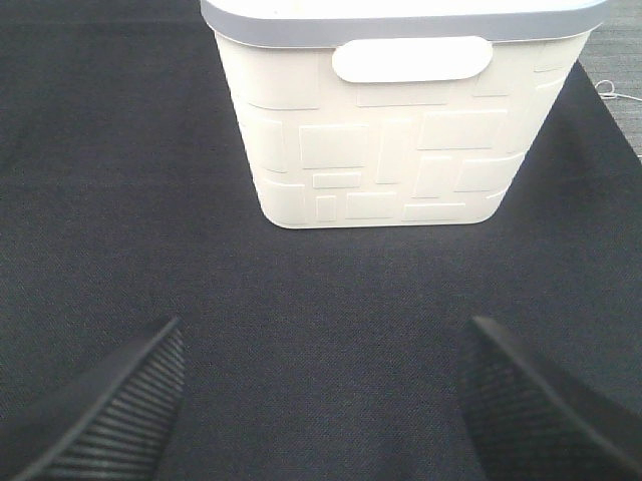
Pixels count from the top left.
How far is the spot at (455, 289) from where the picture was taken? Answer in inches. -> I'd estimate 15.9 inches.
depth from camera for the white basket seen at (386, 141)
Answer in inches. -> Approximately 13.9 inches.
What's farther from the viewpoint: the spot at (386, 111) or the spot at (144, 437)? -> My answer is the spot at (386, 111).
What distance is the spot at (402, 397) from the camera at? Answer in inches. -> Maybe 13.7 inches.
